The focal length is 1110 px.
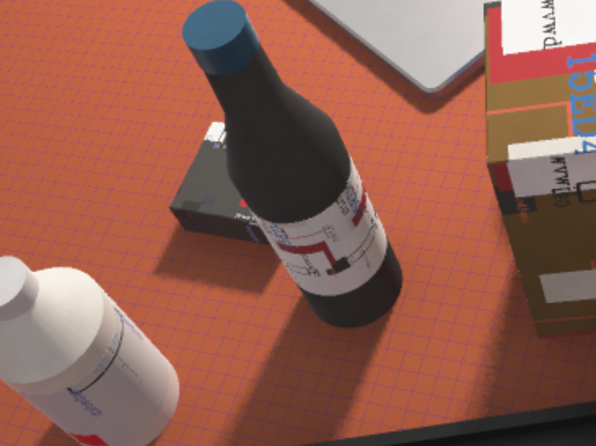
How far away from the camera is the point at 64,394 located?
1.977ft

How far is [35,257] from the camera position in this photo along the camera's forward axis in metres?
0.774

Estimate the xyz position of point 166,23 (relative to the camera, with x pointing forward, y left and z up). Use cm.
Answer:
(86.6, 9.9, 15.2)

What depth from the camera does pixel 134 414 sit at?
642 millimetres

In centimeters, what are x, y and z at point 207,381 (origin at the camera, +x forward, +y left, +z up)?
(67.6, 5.3, -9.5)

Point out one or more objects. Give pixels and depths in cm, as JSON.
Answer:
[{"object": "box", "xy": [567, 160], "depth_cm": 48.1}, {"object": "bottle", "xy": [74, 355], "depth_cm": 58.8}]

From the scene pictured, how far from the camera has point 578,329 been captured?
0.608 m

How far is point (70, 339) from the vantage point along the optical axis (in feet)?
1.926

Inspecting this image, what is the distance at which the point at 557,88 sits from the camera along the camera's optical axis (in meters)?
0.499

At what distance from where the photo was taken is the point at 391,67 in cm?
76.1

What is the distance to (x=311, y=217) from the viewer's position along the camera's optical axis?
1.877ft
